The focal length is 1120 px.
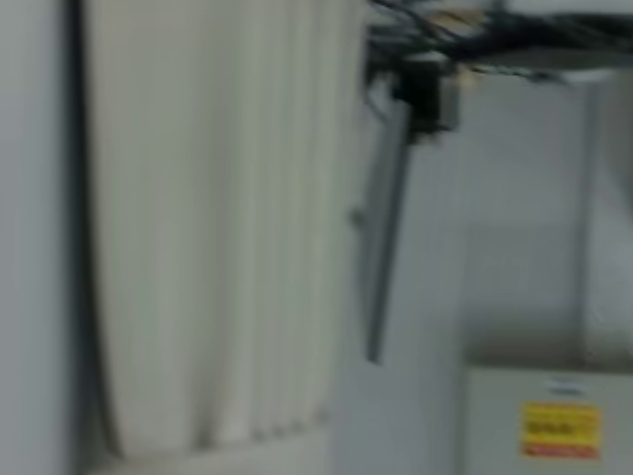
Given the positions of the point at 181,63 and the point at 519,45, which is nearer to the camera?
the point at 181,63

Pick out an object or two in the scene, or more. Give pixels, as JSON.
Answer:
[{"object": "red band", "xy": [560, 451]}]

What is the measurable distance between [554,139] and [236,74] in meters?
2.557

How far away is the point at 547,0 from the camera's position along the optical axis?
4.467 ft

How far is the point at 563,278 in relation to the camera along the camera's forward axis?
3.241 metres

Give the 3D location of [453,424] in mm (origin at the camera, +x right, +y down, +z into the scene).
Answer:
(409, 559, 3338)

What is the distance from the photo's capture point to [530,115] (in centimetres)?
317.6

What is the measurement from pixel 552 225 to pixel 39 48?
2672 millimetres

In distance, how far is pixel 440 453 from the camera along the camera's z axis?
3355 millimetres

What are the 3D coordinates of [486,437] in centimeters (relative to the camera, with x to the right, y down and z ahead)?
(50.5, 59.4, 332.5)

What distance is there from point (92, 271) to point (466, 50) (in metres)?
1.153

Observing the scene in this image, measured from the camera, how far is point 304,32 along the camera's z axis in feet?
2.449

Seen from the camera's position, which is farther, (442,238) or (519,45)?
(442,238)

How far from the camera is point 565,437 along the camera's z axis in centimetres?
329.6

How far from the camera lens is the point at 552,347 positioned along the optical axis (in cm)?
327.0

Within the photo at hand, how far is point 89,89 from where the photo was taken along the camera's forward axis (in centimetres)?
74.8

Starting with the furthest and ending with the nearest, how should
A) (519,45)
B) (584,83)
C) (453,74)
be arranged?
1. (584,83)
2. (453,74)
3. (519,45)

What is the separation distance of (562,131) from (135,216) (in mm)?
2577
